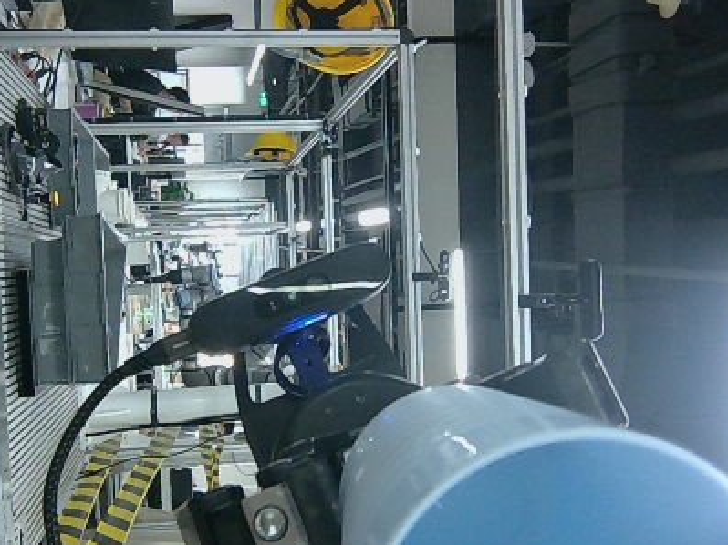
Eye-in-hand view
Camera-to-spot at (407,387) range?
28.9 centimetres
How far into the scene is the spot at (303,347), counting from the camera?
34.3 centimetres
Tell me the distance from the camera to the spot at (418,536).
21.6 centimetres
